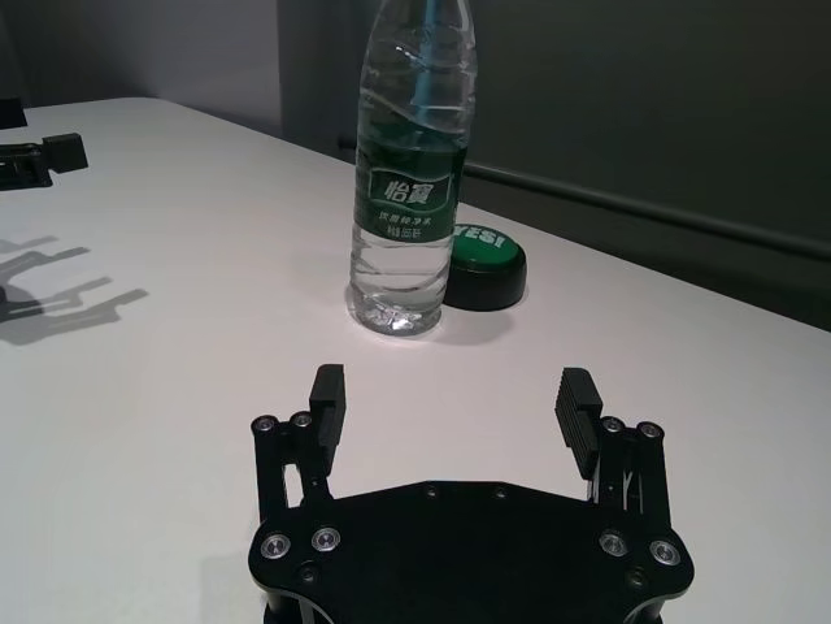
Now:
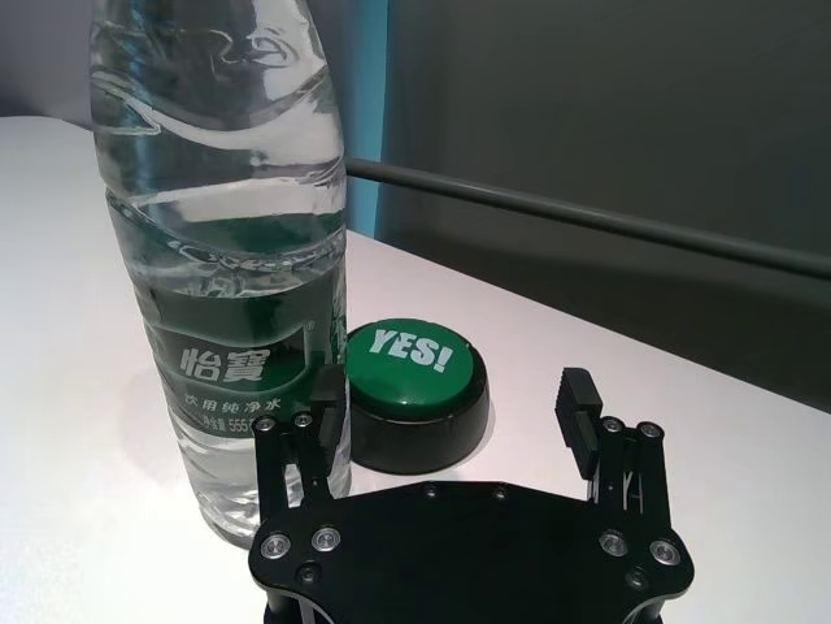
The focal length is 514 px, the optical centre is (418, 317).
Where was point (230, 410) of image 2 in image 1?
[404, 221]
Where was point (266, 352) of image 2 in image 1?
[431, 186]
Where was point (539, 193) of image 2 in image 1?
[554, 185]
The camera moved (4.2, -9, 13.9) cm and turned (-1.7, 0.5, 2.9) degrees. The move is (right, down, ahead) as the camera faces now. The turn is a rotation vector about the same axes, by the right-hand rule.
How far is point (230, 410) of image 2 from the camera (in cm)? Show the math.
In image 1: (404, 221)
Lens distortion: small
Corrected for the turn = (404, 221) rotated by (1.7, -0.5, -2.9) degrees = (394, 206)
Shift in y = 206 − 410 = -204 px
Pixels from centre = 206 − 317 = -111 px
Depth = (focal length × move down − pixels from centre × move ahead) ÷ shift = (514 × (-9) − (-111) × 13.9) ÷ (-204) = (-4626 − (-1542.9)) ÷ (-204) = -3083.1 ÷ (-204) = 15.1 cm
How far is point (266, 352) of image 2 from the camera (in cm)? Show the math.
In image 1: (431, 186)
Lens distortion: small
Corrected for the turn = (431, 186) rotated by (1.7, -0.5, -2.9) degrees = (420, 169)
Shift in y = 169 − 352 = -183 px
Pixels from centre = 169 − 317 = -148 px
Depth = (focal length × move down − pixels from centre × move ahead) ÷ shift = (514 × (-9) − (-148) × 13.9) ÷ (-183) = (-4626 − (-2057.2)) ÷ (-183) = -2568.8 ÷ (-183) = 14.0 cm
